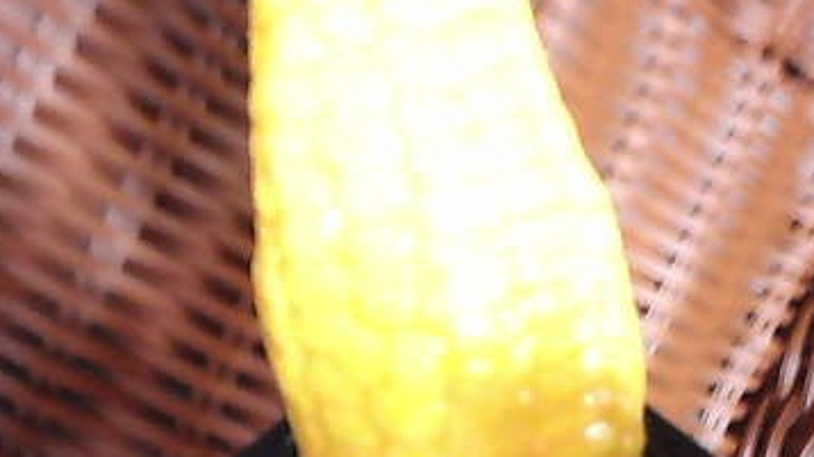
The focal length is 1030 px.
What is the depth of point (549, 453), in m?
0.105
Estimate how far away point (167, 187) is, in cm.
17.5
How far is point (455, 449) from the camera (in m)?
0.102
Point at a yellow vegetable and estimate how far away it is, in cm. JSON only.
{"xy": [444, 294], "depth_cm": 10.0}
